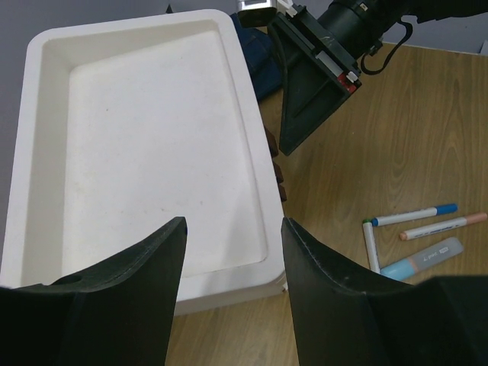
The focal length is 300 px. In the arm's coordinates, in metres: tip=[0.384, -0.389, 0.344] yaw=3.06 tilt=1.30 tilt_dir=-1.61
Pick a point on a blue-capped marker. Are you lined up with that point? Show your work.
Blue-capped marker: pixel (446, 209)
Spot straight below the gripper: (253, 255)
Offset right in the picture ≈ 0.257 m
Offset up in the picture ≈ 0.101 m
Picture right, in the arm's axes = (cos(yaw), sin(yaw)) = (cos(3.06), sin(3.06)) = (-0.997, 0.082)
Picture up, in the arm's axes = (-sin(yaw), cos(yaw)) = (-0.082, -0.997)
Move = offset right · picture right + offset up · picture up = 0.257 · (-0.997, 0.082) + 0.101 · (-0.082, -0.997) = (-0.265, -0.080) m
Goal = tip + move = (0.384, -0.389) + (-0.265, -0.080) = (0.119, -0.469) m
Distance to move = √((-0.265)² + (-0.080)²) = 0.277 m
Lined up (within 0.02 m)? 0.277 ≥ 0.02, so no
